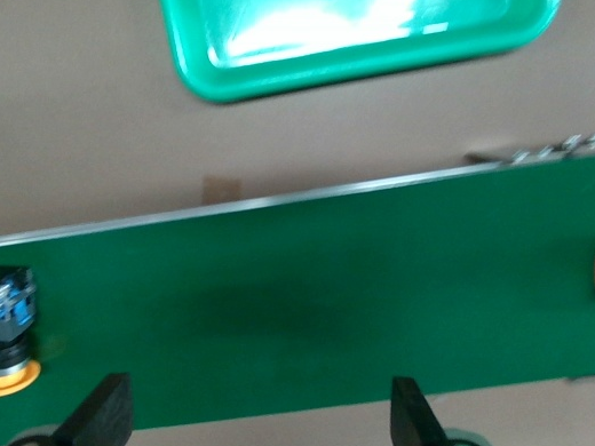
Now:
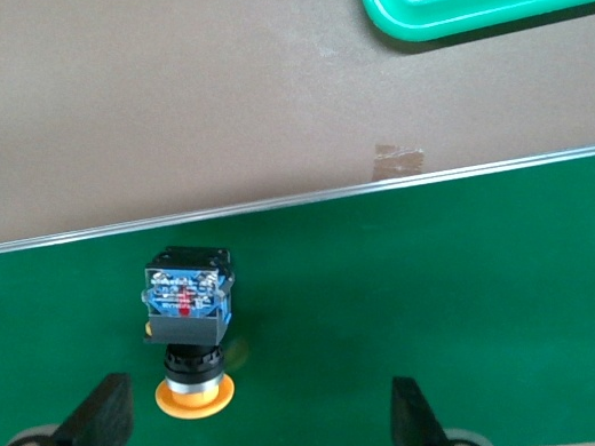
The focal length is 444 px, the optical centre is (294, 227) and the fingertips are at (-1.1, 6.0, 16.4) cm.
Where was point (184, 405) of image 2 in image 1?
out of view
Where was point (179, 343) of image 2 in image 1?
out of view
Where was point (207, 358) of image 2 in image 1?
[8, 350]
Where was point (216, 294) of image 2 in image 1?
[7, 302]
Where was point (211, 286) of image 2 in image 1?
[2, 296]
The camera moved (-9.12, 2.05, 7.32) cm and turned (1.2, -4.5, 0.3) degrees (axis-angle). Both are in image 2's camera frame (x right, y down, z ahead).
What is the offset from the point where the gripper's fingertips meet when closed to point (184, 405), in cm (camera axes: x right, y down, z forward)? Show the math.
In image 1: out of view, so can't triangulate
Estimated depth ≈ 19.8 cm
Right of the camera = (x − centre x) × depth / focal length = (184 − 294) × 19.8 / 444 = -4.9 cm
Down from the camera = (y − centre y) × depth / focal length = (405 − 227) × 19.8 / 444 = 7.9 cm
From the fingertips = (right, down, depth) − fingertips = (-4.9, 7.9, 19.8) − (-1.1, 6.0, 16.4) = (-3.8, 1.9, 3.4) cm
Is that point where the fingertips would close? no
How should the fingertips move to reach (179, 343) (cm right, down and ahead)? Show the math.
In image 1: out of view, so can't triangulate
Estimated depth ≈ 19.0 cm
Right of the camera = (x − centre x) × depth / focal length = (179 − 294) × 19.0 / 444 = -4.9 cm
Down from the camera = (y − centre y) × depth / focal length = (343 − 227) × 19.0 / 444 = 5.0 cm
From the fingertips = (right, down, depth) − fingertips = (-4.9, 5.0, 19.0) − (-1.1, 6.0, 16.4) = (-3.8, -1.0, 2.6) cm
Is that point where the fingertips would close? no
